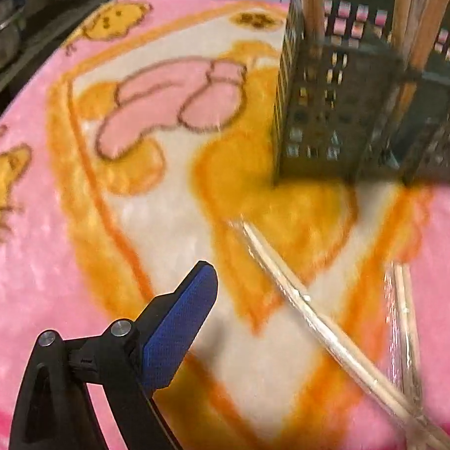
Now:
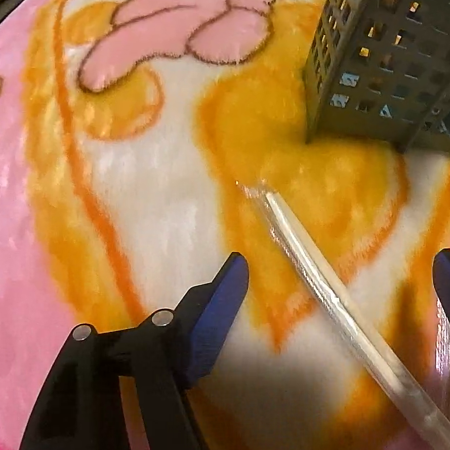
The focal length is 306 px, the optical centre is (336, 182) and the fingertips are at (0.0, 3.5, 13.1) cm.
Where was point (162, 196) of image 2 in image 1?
[170, 233]
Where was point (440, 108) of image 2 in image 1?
[373, 145]
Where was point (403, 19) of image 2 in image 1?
[325, 83]
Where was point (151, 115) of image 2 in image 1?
[157, 175]
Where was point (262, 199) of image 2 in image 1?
[241, 229]
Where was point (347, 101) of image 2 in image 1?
[298, 151]
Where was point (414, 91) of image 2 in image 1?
[348, 135]
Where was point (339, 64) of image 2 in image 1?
[285, 125]
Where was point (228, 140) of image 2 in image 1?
[216, 189]
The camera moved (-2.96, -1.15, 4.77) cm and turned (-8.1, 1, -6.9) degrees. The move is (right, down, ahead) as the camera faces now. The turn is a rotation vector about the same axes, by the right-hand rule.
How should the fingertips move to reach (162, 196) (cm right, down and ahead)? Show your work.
Match in image 1: (170, 233)
Lens distortion: too large to triangulate
Depth ≈ 11.8 cm
Right of the camera ≈ -7.6 cm
Down from the camera ≈ 0.6 cm
Offset = (right, down, depth) - fingertips = (-7.6, 0.6, 11.8) - (0.0, 3.5, 13.1) = (-7.6, -2.9, -1.3) cm
Would the fingertips close on that exact spot? no
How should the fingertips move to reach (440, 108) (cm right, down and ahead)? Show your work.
Match in image 1: (373, 145)
Lens distortion: too large to triangulate
Depth ≈ 16.1 cm
Right of the camera ≈ 5.9 cm
Down from the camera ≈ -4.2 cm
Offset = (right, down, depth) - fingertips = (5.9, -4.2, 16.1) - (0.0, 3.5, 13.1) = (5.9, -7.7, 3.0) cm
Would the fingertips close on that exact spot? no
